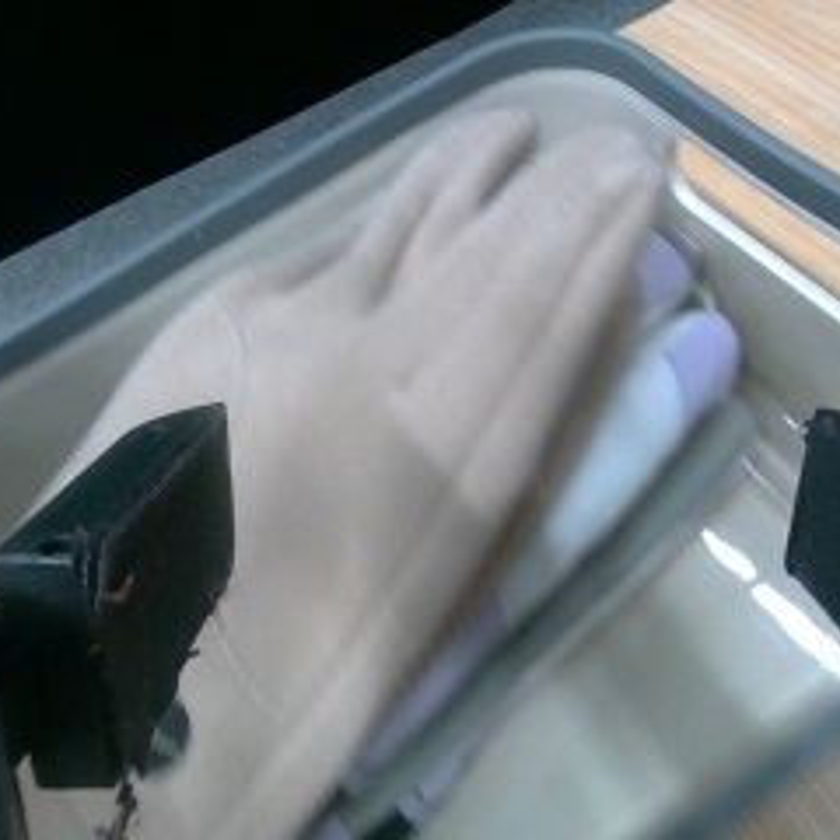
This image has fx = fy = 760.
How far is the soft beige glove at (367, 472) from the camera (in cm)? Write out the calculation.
Real span ≈ 8.5 cm
Edge pixels: (162, 336), (489, 553)
Apparent span = √((489 − 162)² + (553 − 336)²) = 392 px
Depth = focal length × real span ÷ apparent span = 760 × 8.5 ÷ 392 = 16.5 cm
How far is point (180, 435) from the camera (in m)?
0.087
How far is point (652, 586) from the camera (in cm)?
22.0
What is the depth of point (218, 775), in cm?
13.8
